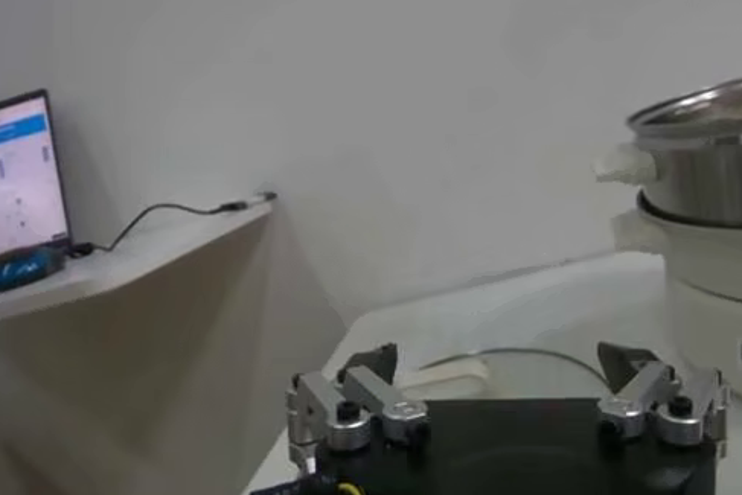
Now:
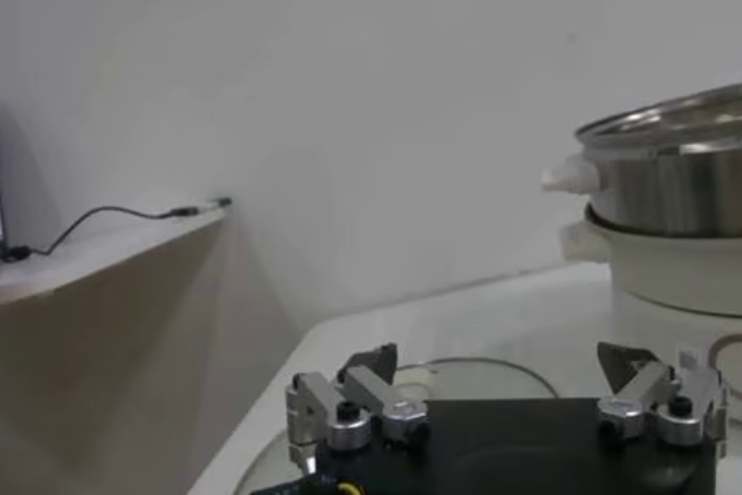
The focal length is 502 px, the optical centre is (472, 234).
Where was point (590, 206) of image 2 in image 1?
[643, 196]
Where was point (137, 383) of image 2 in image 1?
[193, 371]
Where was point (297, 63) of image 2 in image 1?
[338, 57]
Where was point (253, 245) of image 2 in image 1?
[299, 239]
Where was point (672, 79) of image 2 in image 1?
[720, 60]
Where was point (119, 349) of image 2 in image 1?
[176, 339]
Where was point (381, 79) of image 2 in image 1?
[421, 71]
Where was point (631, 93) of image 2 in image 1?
[676, 76]
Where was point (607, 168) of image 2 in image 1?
[663, 157]
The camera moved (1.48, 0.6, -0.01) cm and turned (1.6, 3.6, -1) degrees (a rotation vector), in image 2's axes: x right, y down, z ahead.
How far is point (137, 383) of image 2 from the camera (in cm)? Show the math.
Match in image 1: (193, 371)
Lens distortion: small
Corrected for the turn = (193, 371) rotated by (-1.6, -3.6, 1) degrees = (145, 386)
Shift in x = 145 - 137 = 8 px, too small to triangulate
Depth by eye ≈ 84.2 cm
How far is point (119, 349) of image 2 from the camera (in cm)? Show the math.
Match in image 1: (176, 339)
Lens distortion: small
Corrected for the turn = (176, 339) rotated by (-1.6, -3.6, 1) degrees = (128, 353)
Shift in x = 128 - 119 = 9 px, too small to triangulate
Depth by eye ≈ 82.8 cm
